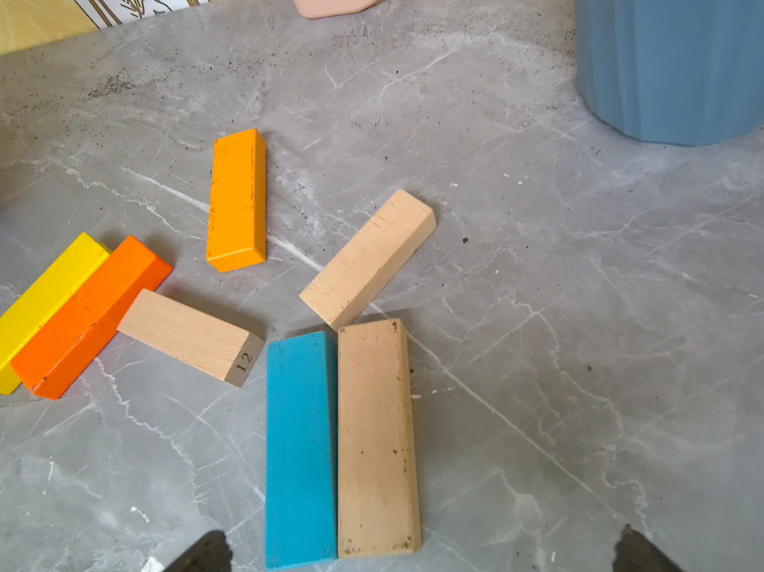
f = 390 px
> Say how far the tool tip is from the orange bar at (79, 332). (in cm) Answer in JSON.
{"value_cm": 22.1}
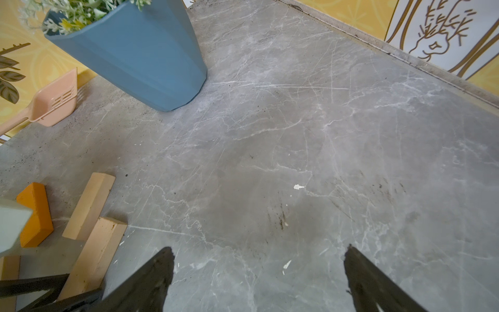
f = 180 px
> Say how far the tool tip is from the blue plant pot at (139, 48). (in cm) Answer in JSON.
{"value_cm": 20.6}
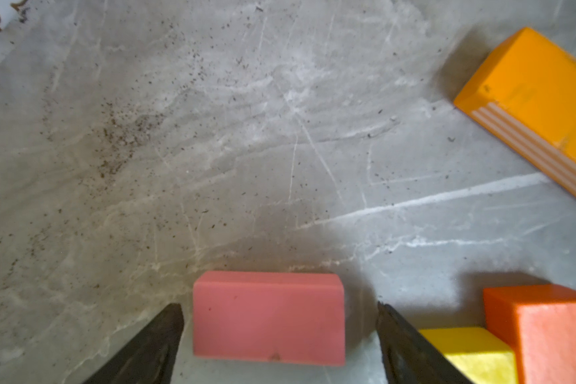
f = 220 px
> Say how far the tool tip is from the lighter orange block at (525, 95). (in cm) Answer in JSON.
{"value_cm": 12.5}
